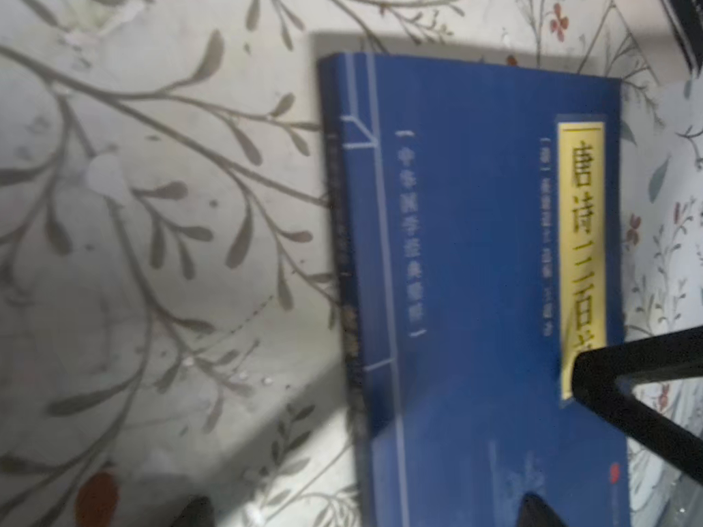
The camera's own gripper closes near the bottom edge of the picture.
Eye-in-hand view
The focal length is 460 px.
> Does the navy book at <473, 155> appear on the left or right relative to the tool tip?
Right
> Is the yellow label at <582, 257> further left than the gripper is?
No
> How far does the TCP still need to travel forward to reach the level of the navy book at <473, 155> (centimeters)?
6.0 centimeters
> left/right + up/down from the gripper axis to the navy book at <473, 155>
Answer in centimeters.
Right: 3.0 centimeters, then up: 5.6 centimeters
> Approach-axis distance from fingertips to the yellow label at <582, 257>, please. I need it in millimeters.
81 millimeters
